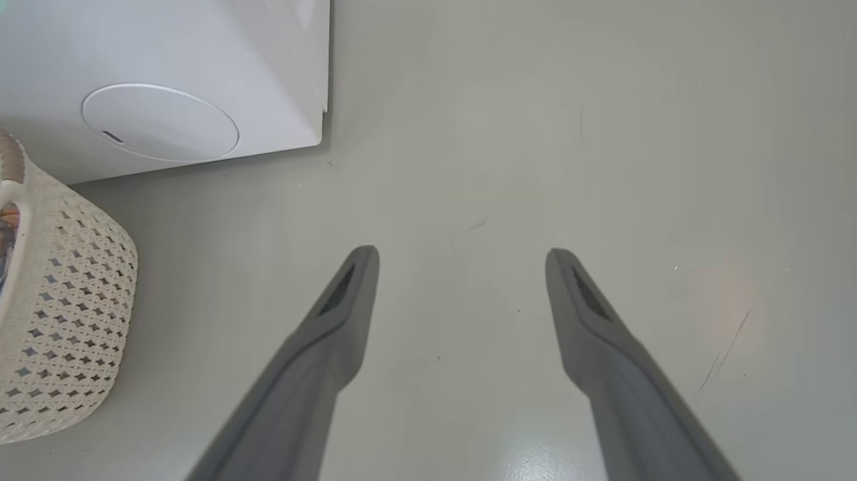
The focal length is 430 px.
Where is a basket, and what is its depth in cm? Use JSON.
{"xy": [21, 383], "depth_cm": 24.5}
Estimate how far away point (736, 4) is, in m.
0.41
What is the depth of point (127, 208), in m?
0.39
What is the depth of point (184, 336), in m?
0.34
